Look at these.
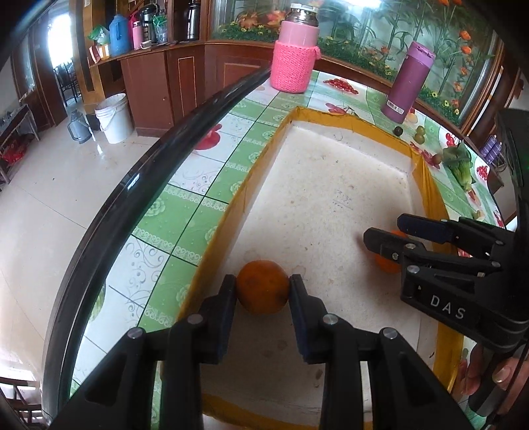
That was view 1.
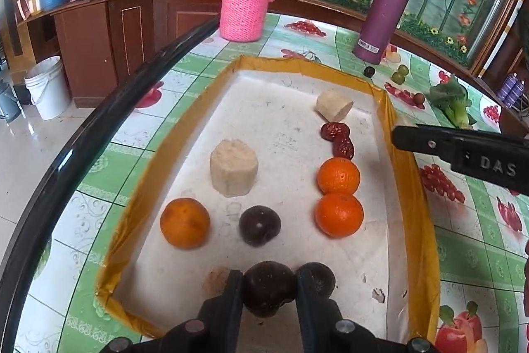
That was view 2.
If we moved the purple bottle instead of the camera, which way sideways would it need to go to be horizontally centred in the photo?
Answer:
Left
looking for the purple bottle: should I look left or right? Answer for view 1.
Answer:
Right
